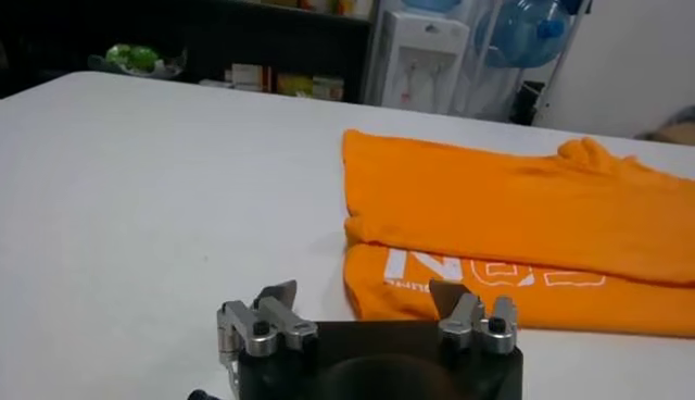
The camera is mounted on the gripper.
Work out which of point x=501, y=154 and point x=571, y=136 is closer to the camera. point x=501, y=154
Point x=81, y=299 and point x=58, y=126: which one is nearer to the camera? point x=81, y=299
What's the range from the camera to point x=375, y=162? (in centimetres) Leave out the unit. 43.3
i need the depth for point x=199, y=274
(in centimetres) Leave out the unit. 25.5
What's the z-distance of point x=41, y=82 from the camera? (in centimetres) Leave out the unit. 147.3
